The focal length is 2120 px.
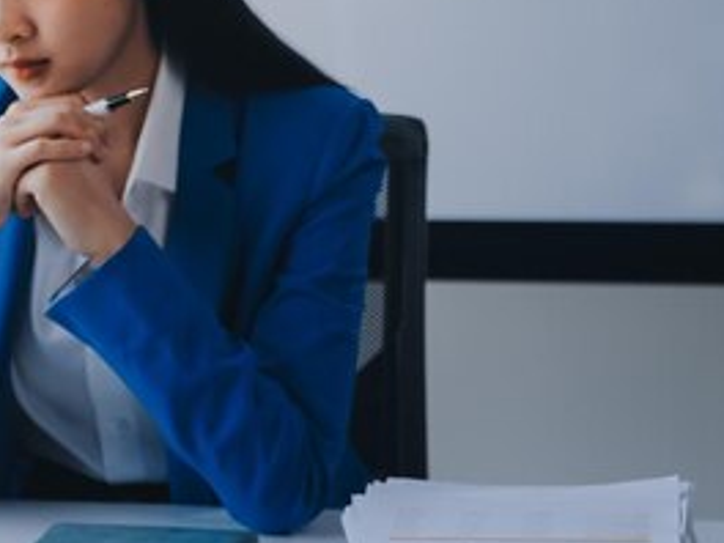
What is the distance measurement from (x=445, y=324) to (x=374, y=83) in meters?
0.45

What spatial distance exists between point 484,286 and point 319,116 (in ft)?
4.06

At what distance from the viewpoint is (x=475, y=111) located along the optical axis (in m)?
2.64

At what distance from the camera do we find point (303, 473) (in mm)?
1541

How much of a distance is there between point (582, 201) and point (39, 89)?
1.09m

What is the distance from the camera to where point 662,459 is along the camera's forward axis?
9.72 feet

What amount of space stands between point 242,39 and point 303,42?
0.89 metres

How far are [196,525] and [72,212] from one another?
25cm

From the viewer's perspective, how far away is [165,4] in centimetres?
177

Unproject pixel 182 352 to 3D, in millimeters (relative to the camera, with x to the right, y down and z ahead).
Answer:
(-130, 59, 1536)

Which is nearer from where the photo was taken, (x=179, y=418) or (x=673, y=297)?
(x=179, y=418)

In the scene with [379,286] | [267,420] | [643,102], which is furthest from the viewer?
[643,102]

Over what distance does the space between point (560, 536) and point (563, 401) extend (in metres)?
1.71

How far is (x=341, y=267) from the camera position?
1.69 meters

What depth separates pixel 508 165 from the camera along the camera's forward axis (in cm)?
264

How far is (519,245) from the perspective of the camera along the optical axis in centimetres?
264

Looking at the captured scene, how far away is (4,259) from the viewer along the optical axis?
1.70 metres

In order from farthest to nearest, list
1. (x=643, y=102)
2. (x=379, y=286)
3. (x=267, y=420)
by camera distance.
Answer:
(x=643, y=102), (x=379, y=286), (x=267, y=420)

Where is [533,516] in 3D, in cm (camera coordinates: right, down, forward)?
(10, 15, 131)

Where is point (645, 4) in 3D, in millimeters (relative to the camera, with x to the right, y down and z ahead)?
(345, -326, 2596)

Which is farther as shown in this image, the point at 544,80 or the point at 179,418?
the point at 544,80

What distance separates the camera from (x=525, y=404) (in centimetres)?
298
